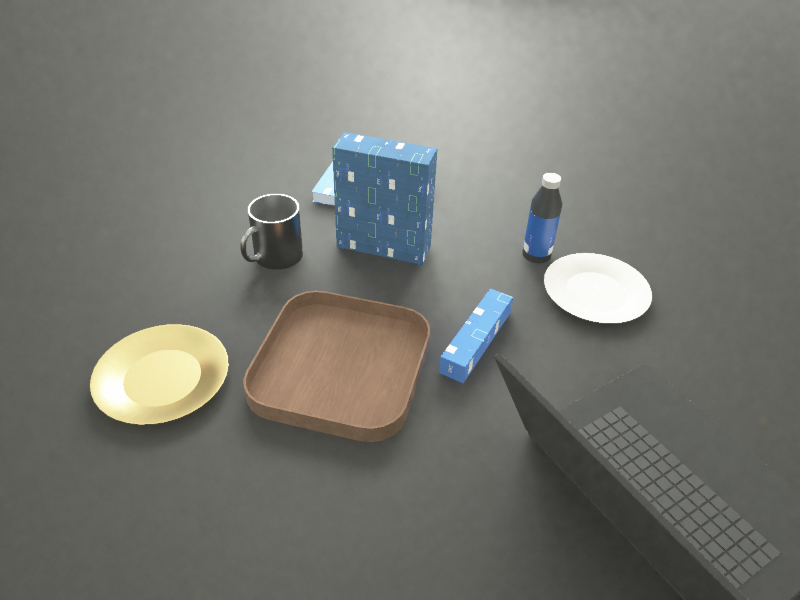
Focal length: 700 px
Range to pixel (432, 194)? No need to be exact. Tell me briefly.
=> Close to 1188 millimetres.
How far into the scene is the plate at (159, 374), counting from the camera? No need to be exact. Tell me briefly.
=> Roughly 1032 millimetres.
depth of the mug at (274, 237)
No need to be exact. Tell me briefly.
=> Looks like 1176 millimetres.
I'm trying to tell which is farther from the camera, the bottle at (543, 220) or pixel (270, 536). Tell me briefly.
=> The bottle at (543, 220), I'd say.
